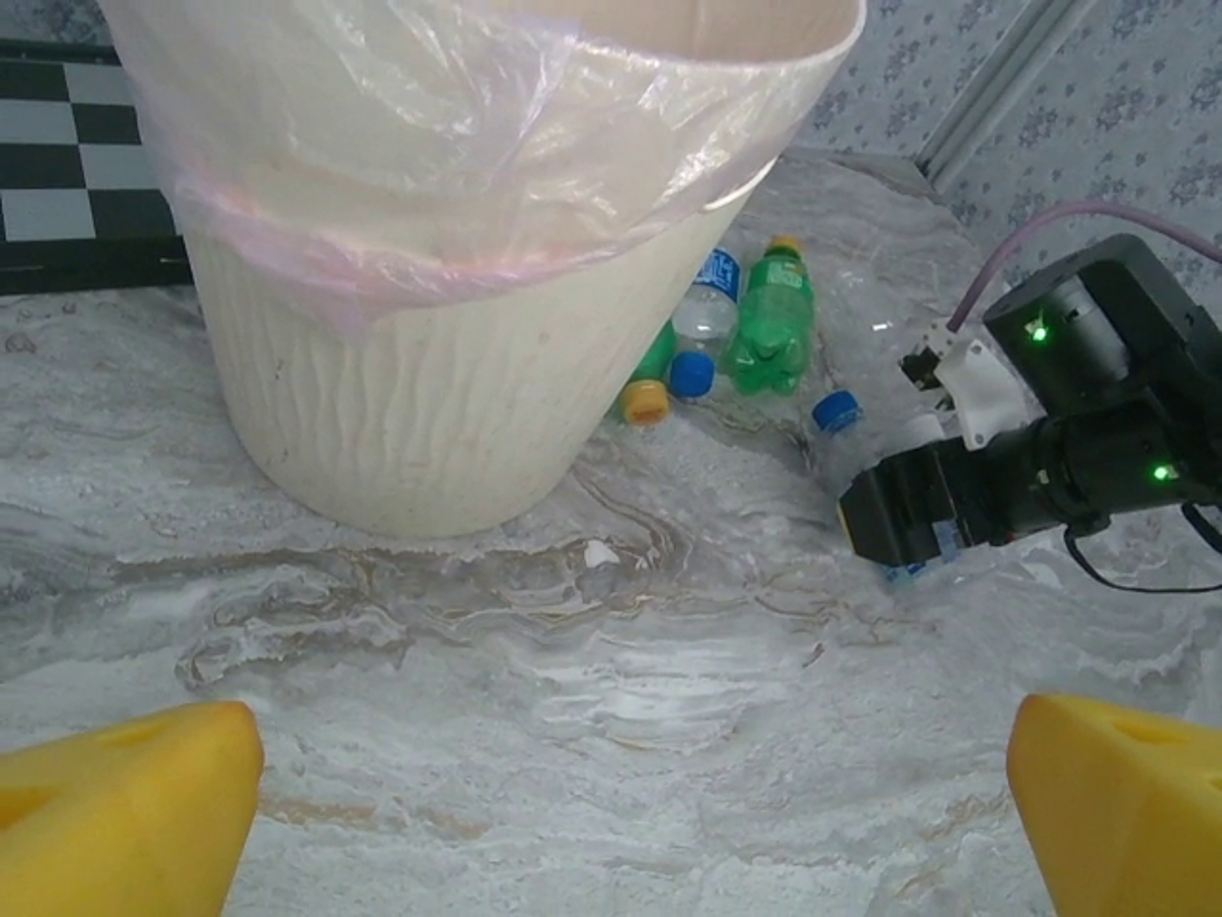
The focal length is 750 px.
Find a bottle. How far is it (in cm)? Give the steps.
Position in the image: (766, 358)
Edge pixels: (741, 306), (810, 329)
Size in the image = √((810 - 741)² + (329 - 306)²) = 73 px
Real size ≈ 5.4 cm
Distance = focal length × real size / size in the image = 750 × 5.4 / 73 = 55.5 cm
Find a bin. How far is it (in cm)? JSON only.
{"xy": [451, 209], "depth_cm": 20.9}
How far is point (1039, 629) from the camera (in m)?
0.542
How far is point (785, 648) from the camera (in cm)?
46.2
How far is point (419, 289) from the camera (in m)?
0.240
